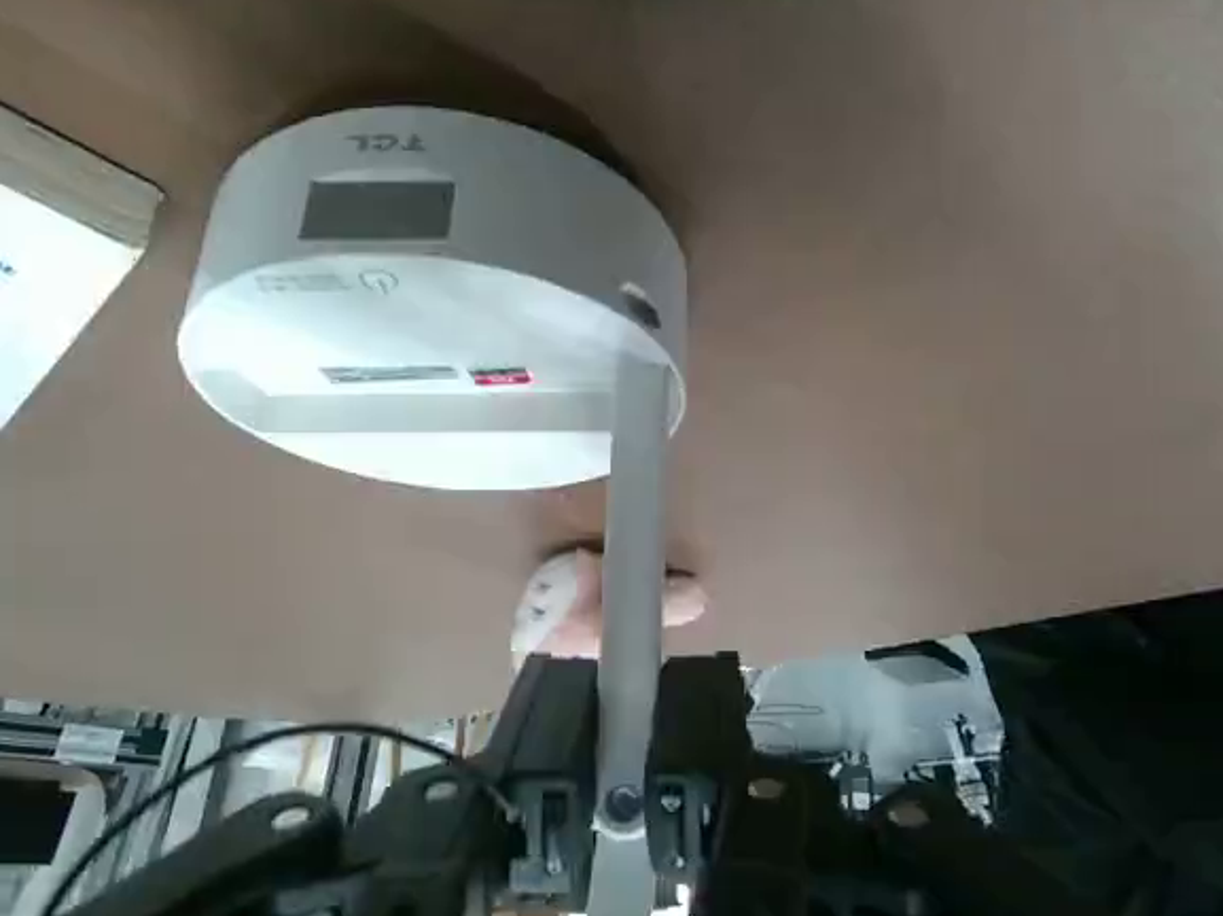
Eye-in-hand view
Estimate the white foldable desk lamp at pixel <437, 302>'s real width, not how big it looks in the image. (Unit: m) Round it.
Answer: about 0.11 metres
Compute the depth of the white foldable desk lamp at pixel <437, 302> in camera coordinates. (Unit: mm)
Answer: about 168 millimetres
